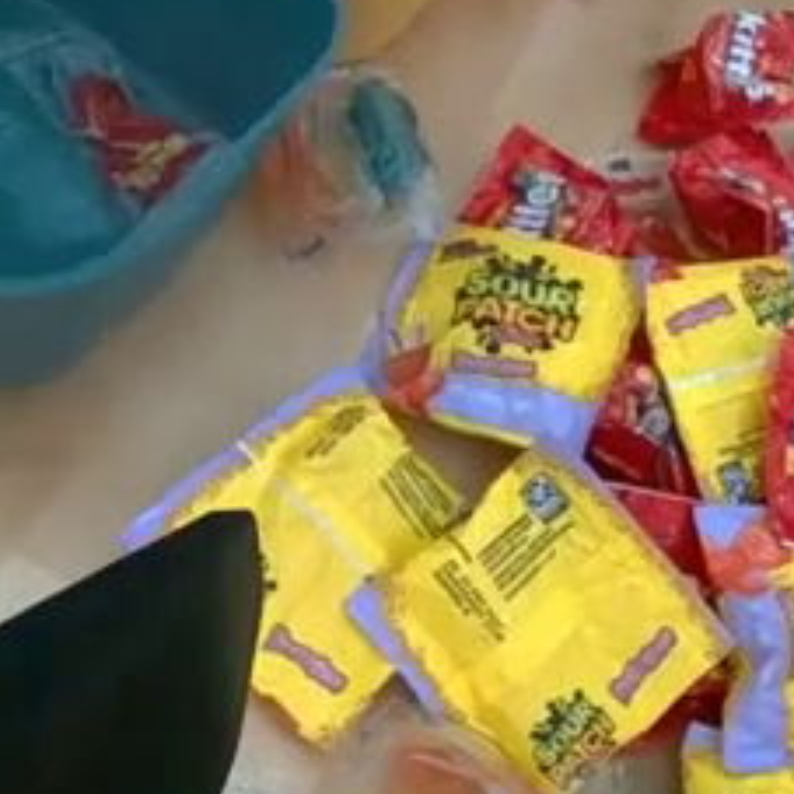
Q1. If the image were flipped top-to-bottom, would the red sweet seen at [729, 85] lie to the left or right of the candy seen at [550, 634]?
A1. right

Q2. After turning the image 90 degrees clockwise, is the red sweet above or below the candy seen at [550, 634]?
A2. below

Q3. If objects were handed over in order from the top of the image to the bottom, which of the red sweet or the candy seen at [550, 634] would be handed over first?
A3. the red sweet

